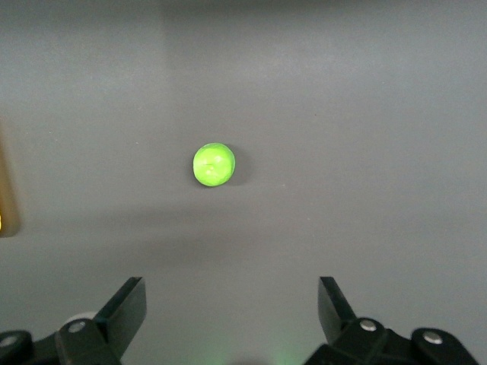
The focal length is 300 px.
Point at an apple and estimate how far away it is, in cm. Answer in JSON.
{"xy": [214, 164], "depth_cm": 50.0}
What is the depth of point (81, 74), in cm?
53.1
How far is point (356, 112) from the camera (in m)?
0.549
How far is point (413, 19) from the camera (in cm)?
51.5
